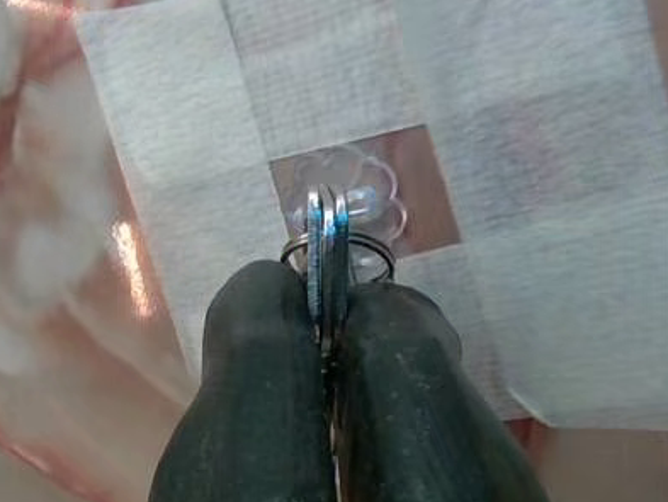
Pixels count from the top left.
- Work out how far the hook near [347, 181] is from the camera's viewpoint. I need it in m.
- Roughly 0.127 metres from the viewpoint.
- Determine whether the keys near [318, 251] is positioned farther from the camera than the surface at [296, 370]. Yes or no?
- Yes
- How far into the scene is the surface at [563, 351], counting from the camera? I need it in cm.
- The camera is 12.2 centimetres from the surface at [563, 351].
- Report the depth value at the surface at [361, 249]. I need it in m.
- Its depth is about 0.127 metres.
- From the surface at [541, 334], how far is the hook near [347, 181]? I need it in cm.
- Somewhere around 4.3 centimetres.
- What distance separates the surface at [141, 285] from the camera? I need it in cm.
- Somewhere near 15.2 centimetres.
